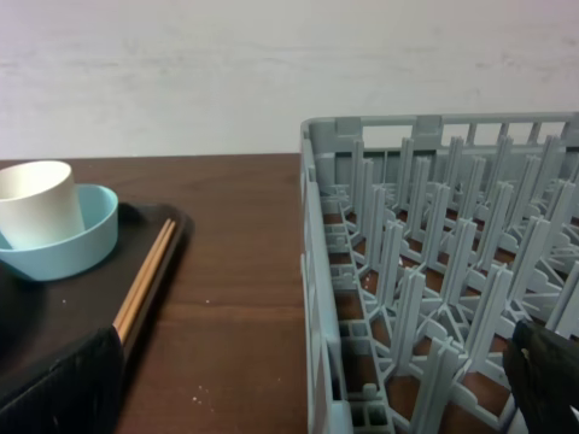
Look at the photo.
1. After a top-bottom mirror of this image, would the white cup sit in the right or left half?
Left
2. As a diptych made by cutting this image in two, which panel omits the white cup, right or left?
Right
